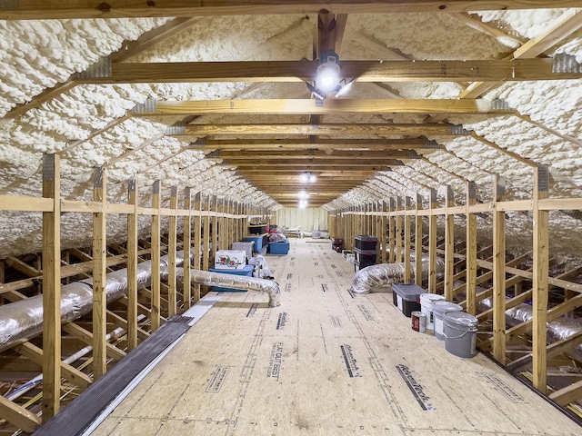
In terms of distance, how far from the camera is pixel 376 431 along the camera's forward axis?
1.76m

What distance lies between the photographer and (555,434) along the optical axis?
1758mm

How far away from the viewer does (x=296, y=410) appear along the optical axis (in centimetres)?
193

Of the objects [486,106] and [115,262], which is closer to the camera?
[486,106]

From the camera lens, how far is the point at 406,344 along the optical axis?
293cm

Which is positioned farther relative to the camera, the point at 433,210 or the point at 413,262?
the point at 413,262

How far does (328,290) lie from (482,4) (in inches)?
174

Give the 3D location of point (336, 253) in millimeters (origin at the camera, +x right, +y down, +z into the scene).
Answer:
(1486, 1186, 9836)

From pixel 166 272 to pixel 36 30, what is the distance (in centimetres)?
344

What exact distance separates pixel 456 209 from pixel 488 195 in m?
0.74

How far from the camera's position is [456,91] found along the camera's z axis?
2.09 m

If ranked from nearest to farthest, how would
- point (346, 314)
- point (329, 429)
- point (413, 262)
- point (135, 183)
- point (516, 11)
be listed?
point (516, 11) < point (329, 429) < point (135, 183) < point (346, 314) < point (413, 262)

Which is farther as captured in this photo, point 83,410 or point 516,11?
point 83,410

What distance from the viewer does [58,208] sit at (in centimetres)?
194

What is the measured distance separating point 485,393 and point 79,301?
351 cm

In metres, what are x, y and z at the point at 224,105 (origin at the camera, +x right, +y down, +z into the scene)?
(-0.48, -0.81, 2.15)

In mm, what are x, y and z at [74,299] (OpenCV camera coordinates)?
(-2031, 762, 2789)

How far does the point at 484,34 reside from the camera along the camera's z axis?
1.64 metres

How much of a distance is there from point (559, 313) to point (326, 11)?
3.37 metres

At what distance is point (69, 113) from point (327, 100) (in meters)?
1.67

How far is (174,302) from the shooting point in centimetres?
375

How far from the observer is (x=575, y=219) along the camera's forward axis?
304cm

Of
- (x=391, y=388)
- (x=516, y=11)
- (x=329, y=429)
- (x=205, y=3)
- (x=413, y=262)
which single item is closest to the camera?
(x=205, y=3)
